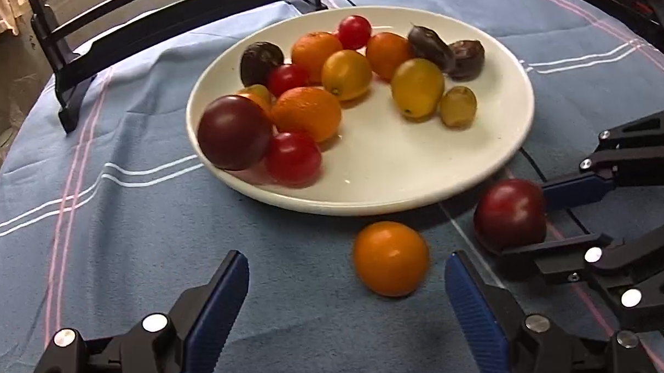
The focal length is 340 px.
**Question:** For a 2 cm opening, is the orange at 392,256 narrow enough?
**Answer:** No

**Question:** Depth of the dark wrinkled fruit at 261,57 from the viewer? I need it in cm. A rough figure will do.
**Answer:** ~24 cm

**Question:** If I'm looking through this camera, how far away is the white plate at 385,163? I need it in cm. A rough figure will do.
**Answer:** ~21 cm

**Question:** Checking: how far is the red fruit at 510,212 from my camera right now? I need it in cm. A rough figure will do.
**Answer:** ~14 cm

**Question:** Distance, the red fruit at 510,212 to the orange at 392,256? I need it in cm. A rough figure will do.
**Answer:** ~6 cm

